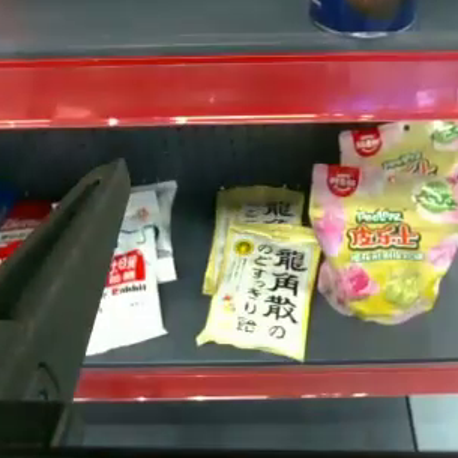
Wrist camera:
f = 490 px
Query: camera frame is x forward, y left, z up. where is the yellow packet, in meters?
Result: (0.649, 0.012, -0.108)
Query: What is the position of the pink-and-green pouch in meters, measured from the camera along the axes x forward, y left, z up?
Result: (0.547, -0.128, -0.032)
